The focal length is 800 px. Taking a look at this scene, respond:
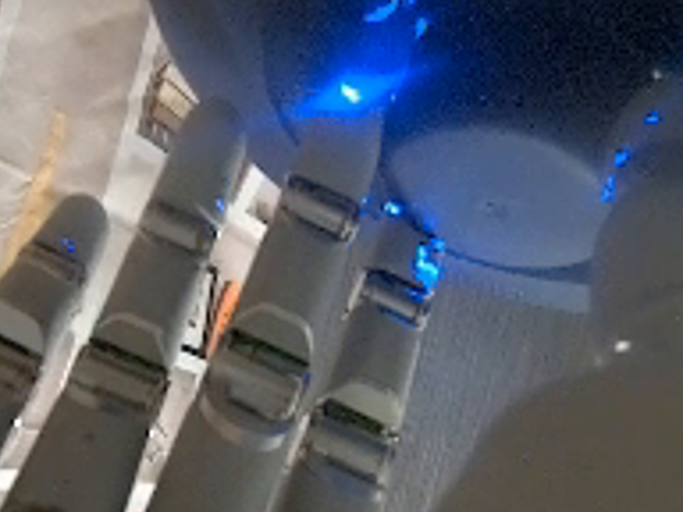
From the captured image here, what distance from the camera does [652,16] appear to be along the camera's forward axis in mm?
123

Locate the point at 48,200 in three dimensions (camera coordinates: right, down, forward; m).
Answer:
(-0.247, -0.042, 0.649)

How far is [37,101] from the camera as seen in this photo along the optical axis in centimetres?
62.7

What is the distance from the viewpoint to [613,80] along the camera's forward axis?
0.127m

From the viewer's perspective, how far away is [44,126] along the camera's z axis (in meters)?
0.637

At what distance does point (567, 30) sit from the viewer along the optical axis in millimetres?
126

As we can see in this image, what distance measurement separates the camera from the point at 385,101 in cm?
13.9

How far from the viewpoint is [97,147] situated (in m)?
0.691

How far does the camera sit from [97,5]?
673 millimetres

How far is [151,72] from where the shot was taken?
742mm

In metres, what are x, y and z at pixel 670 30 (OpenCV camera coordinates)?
(0.044, -0.028, 0.123)
